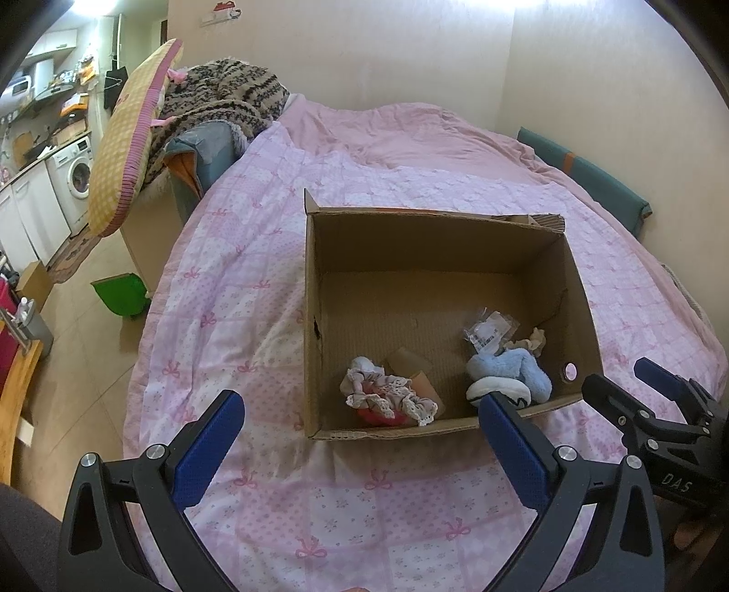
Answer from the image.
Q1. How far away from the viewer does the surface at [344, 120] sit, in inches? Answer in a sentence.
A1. The z-distance from the camera to the surface at [344, 120] is 46.3 in.

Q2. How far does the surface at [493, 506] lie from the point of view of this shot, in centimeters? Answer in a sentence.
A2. The z-distance from the camera to the surface at [493, 506] is 19.6 cm.

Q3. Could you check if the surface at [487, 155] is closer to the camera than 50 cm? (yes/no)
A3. no

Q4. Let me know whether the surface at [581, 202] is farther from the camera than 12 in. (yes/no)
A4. yes

